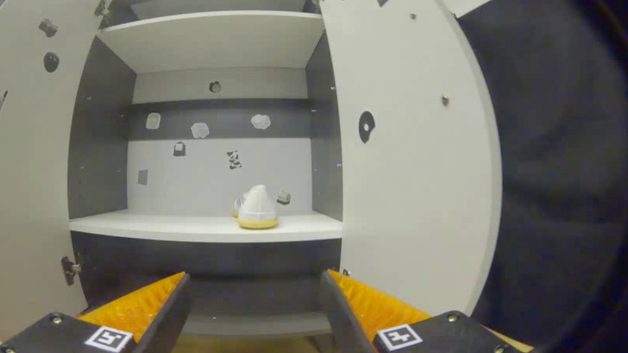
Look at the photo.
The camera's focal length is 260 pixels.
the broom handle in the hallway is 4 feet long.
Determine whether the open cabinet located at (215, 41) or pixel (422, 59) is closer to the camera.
pixel (422, 59)

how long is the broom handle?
4 feet

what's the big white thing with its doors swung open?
a cabinet

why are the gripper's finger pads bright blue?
they aren't blue, the finger pads are orange.

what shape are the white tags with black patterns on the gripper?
they're square.

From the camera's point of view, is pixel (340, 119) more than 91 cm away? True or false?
false

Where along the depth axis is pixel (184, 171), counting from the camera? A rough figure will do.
57 cm

